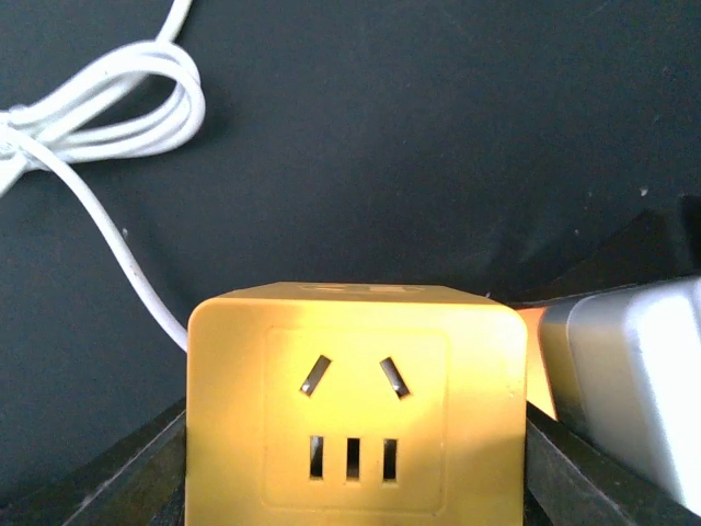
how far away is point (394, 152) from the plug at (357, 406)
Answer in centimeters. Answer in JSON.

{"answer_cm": 15.5}

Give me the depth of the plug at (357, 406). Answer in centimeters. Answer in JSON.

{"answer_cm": 7.1}

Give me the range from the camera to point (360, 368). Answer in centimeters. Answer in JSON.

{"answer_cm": 7.1}

